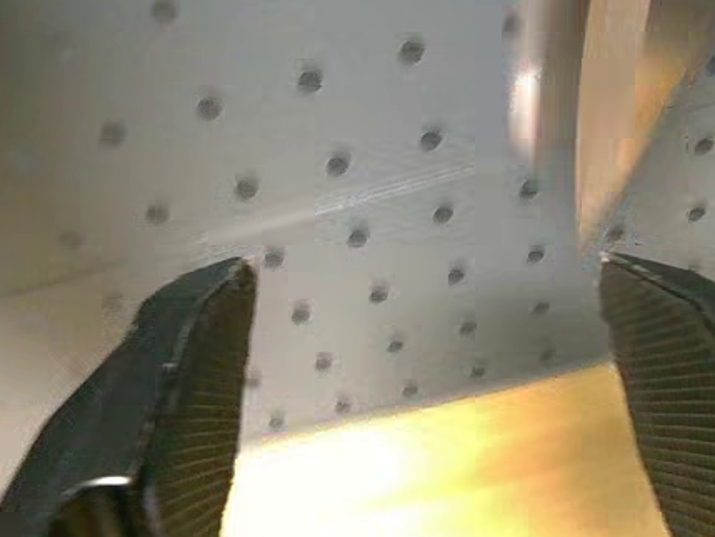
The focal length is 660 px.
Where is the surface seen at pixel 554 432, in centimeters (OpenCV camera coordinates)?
(6.3, 5.2, 21.4)

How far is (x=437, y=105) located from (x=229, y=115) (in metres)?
0.048

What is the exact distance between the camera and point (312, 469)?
0.731 feet

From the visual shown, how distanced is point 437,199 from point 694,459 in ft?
0.336

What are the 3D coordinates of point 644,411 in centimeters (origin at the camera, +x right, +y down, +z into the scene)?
(4.0, 2.0, 9.2)

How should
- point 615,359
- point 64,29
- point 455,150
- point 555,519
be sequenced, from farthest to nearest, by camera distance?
point 555,519 → point 455,150 → point 64,29 → point 615,359

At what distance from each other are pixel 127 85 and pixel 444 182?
0.256 feet

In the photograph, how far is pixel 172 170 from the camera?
153mm

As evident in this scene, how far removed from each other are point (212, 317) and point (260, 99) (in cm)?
7.8

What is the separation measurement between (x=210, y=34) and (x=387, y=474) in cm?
14.8

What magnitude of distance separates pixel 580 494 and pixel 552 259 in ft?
0.238

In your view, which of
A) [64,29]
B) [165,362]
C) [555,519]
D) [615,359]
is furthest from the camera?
[555,519]

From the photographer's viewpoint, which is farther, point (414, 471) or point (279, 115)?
point (414, 471)

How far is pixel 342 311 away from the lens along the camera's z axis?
0.193m

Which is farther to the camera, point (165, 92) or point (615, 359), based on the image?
point (165, 92)

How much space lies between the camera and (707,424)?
7.4 centimetres

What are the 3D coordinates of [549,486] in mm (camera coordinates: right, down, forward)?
(59, 66, 205)

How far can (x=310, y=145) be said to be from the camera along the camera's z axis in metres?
0.154

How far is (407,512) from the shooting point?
20.9 centimetres

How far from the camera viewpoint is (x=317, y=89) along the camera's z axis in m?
0.144

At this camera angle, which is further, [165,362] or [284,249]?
[284,249]

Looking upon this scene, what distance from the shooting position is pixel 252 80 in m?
0.141

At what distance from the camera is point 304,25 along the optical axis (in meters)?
0.134
